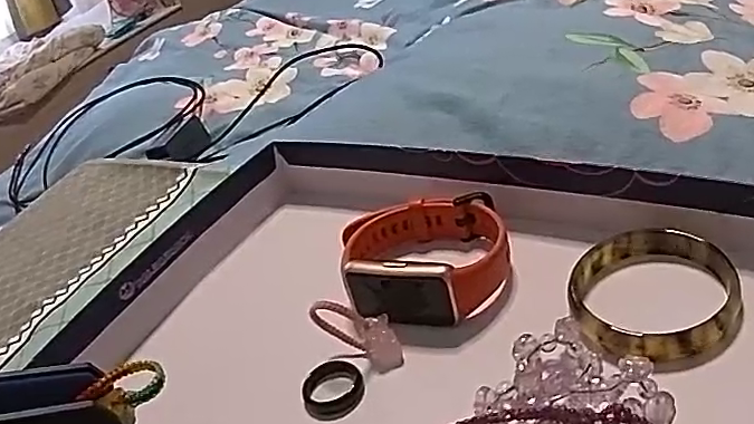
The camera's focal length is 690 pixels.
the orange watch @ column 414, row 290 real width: 0.06 m
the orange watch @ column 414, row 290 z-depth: 0.24 m
